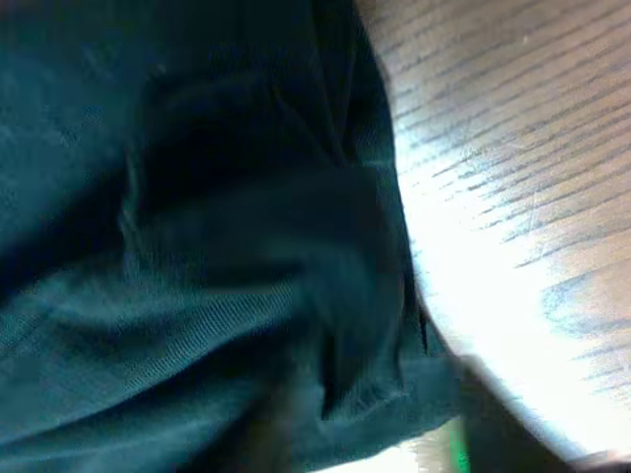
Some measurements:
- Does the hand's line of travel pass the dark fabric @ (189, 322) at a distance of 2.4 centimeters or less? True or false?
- False
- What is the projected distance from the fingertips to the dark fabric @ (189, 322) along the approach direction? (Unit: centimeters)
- 3.7 centimeters
